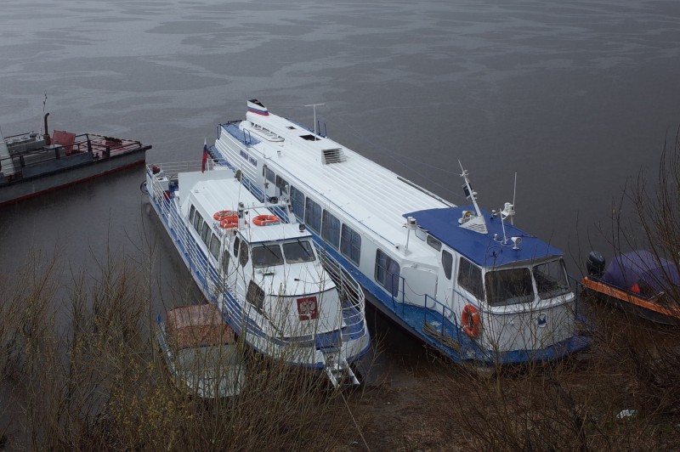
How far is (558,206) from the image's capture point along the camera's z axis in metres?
27.2

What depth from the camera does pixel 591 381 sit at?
38.7 feet

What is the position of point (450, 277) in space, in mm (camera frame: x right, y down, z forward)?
(2343, 1095, 16188)

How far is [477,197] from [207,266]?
1302 cm

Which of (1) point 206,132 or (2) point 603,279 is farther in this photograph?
(1) point 206,132

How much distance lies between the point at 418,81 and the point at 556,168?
16204mm

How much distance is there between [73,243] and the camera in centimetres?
2400

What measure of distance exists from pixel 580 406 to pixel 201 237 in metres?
12.2

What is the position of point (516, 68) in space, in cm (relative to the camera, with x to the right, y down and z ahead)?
(1118, -999, 4819)

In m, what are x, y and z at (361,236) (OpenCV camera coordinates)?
(0.53, 0.26, 18.58)

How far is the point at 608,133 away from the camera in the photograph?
1398 inches

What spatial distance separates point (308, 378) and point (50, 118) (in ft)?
103

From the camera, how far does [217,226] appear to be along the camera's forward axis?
59.6 feet

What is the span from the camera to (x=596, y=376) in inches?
403

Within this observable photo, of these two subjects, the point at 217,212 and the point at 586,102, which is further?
the point at 586,102

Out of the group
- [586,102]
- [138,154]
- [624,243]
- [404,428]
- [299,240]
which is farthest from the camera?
[586,102]

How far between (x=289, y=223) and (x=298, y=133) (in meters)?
7.81

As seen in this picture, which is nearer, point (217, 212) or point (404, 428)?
point (404, 428)

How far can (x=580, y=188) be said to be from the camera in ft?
95.2

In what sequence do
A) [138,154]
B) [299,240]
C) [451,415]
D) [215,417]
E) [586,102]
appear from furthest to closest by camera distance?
1. [586,102]
2. [138,154]
3. [299,240]
4. [451,415]
5. [215,417]

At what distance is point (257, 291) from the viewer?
612 inches

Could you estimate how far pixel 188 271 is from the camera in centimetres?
2175

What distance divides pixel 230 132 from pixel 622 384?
60.0ft
